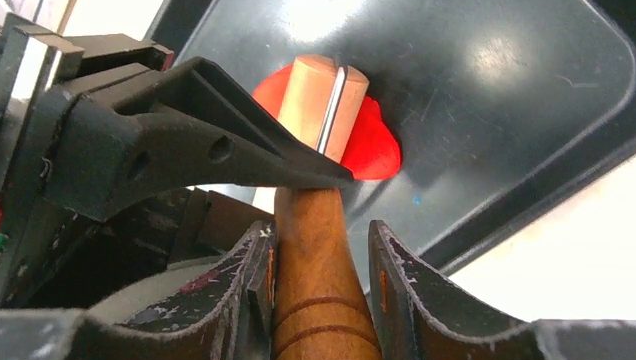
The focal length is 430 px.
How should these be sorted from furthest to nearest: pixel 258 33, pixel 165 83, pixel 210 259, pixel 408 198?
pixel 258 33
pixel 408 198
pixel 210 259
pixel 165 83

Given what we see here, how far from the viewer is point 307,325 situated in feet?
0.342

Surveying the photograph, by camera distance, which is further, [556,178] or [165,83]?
[556,178]

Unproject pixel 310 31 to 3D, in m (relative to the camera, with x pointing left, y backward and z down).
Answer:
(0.004, -0.257, -0.089)

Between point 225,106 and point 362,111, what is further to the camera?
point 362,111

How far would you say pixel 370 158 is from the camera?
23.3 centimetres

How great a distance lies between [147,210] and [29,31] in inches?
3.20

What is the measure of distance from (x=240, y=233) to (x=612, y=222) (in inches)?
6.69

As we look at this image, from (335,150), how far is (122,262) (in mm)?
109

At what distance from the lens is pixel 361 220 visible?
26.6 cm

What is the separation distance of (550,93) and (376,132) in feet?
0.287

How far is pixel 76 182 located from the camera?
86 millimetres

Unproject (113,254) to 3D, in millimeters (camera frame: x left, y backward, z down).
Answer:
(62, -135, 23)

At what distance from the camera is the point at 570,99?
19.3 cm

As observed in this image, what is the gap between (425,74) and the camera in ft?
0.743

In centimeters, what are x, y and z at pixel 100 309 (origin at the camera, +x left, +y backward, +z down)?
(5.6, -11.4, 3.3)

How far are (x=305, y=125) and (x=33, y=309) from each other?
12.9cm

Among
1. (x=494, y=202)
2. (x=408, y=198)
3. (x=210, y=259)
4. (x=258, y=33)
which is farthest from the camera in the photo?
(x=258, y=33)

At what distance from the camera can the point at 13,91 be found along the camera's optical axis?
0.276 feet

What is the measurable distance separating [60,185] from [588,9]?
0.687 feet

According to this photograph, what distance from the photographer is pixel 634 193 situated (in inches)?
7.41

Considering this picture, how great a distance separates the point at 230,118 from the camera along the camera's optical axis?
0.504 ft

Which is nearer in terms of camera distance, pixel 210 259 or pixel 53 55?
pixel 53 55
